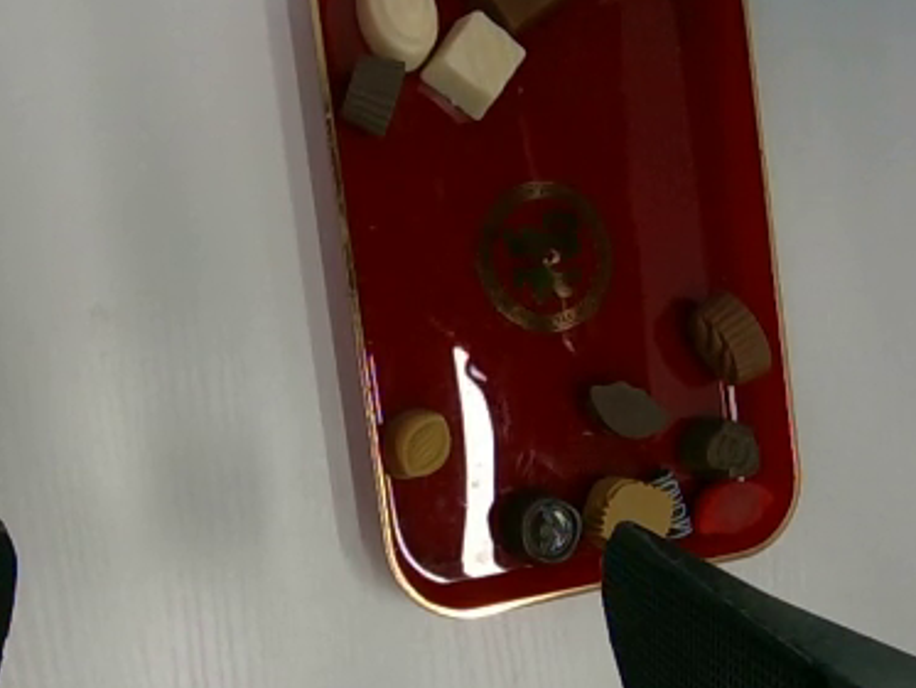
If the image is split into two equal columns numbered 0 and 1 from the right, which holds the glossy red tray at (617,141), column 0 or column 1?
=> Column 0
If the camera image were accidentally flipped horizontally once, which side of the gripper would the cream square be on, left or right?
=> Left
